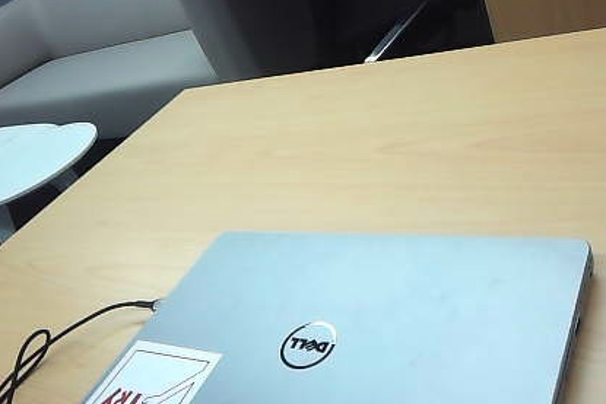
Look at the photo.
Q1. Setting something down next to the Dell logo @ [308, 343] but not between the laptop and the Dell logo, which side of the Dell logo should it go, right or left?
A1. Left

Q2. Does nudging the Dell logo on its right side, as the camera sees it, move it closer or farther, relative to the laptop?
A2. Farther

